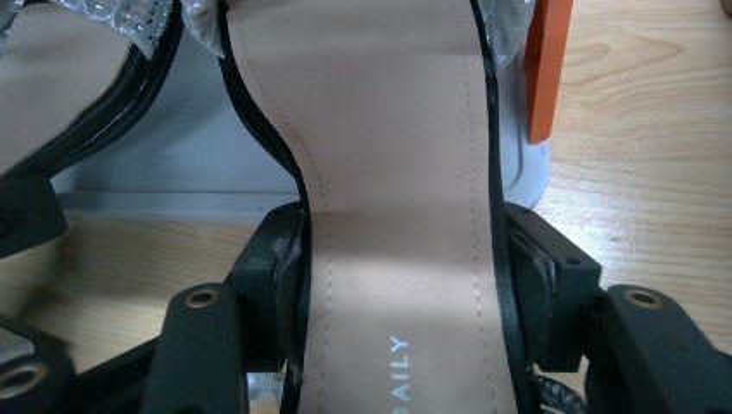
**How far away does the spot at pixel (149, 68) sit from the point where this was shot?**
135 mm.

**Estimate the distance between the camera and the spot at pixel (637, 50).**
150 mm.

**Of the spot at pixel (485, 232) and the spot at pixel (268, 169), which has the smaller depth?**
The spot at pixel (485, 232).

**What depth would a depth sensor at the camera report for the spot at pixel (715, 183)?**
130 mm.

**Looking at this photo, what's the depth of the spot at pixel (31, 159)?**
131 mm.

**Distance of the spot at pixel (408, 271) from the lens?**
78 mm.

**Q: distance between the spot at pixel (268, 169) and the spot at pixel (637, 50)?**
159 mm.

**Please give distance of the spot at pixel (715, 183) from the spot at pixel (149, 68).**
205 mm.

